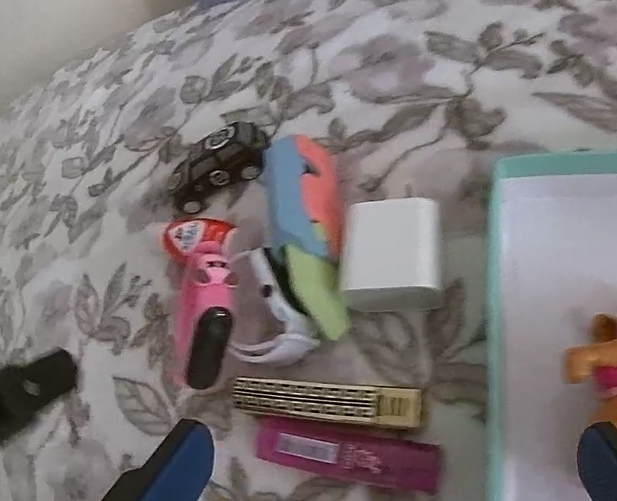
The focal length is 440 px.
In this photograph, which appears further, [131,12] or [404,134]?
[131,12]

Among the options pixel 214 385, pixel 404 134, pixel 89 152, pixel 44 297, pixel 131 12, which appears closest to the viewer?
pixel 214 385

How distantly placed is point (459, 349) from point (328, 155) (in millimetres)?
122

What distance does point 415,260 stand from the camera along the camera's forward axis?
0.170 m

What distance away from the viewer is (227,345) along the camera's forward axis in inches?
7.44

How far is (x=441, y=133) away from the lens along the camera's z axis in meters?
0.223

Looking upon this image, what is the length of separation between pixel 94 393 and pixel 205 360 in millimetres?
114

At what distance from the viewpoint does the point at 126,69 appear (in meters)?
0.437

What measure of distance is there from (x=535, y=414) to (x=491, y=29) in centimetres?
24.0

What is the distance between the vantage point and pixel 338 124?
0.255 m

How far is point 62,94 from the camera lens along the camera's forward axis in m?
0.508

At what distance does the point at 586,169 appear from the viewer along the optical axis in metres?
0.160

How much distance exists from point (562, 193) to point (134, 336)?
246 millimetres

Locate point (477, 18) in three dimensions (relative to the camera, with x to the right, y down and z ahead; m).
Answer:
(0.108, -0.165, 0.259)

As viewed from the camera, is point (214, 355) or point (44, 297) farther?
point (44, 297)

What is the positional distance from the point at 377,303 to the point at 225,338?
0.067 metres

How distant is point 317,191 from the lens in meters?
0.209

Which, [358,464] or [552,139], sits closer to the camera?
[358,464]

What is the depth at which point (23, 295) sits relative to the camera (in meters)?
0.329

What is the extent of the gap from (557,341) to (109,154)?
369 mm

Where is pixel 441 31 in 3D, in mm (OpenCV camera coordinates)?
(84, -152, 264)

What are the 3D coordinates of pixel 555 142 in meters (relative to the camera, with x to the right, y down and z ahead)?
(0.123, -0.059, 0.194)

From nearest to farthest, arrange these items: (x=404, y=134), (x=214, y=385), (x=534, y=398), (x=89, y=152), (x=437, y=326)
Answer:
(x=534, y=398) → (x=437, y=326) → (x=214, y=385) → (x=404, y=134) → (x=89, y=152)
